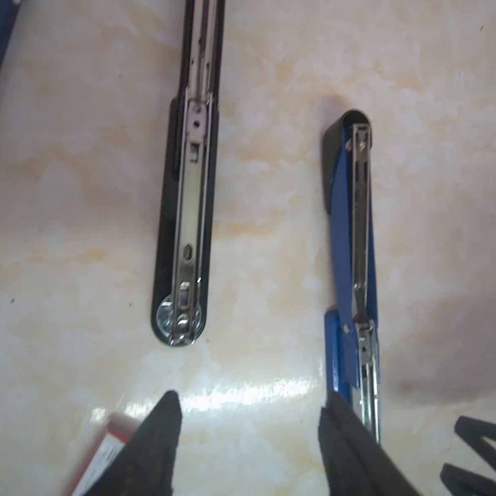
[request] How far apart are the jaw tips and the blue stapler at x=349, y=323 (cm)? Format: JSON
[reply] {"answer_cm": 13.1}
